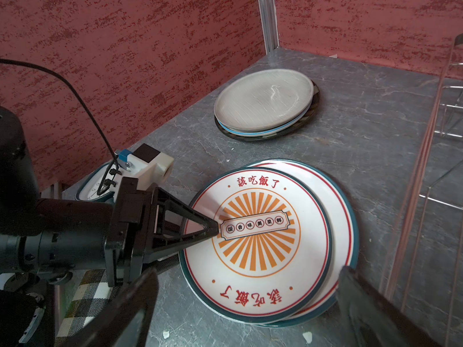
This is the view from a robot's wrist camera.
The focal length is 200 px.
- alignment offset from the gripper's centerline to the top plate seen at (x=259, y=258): Right 2 centimeters, down 10 centimeters
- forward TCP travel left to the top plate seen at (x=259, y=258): 10 centimeters
